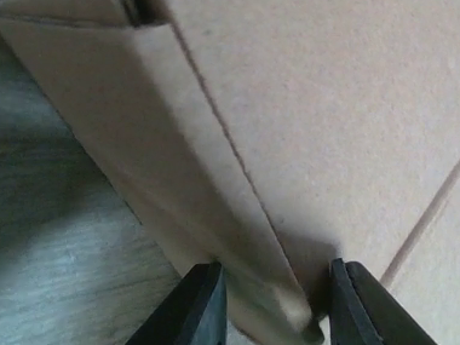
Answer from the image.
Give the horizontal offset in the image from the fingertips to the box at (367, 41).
Right: 16 mm
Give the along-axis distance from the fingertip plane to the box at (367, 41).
12 mm
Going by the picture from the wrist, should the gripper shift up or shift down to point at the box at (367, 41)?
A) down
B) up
B
